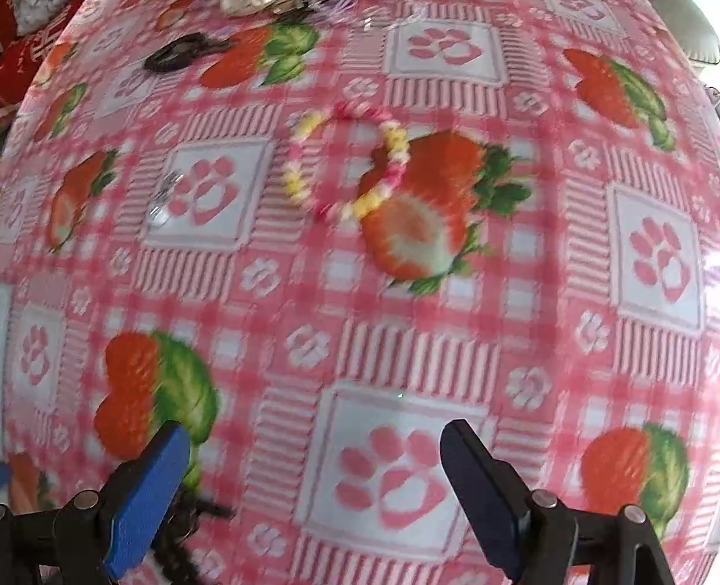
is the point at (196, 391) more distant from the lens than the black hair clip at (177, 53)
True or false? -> False
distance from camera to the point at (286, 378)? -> The point at (286, 378) sits about 152 millimetres away.
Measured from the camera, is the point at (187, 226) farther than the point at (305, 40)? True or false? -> False
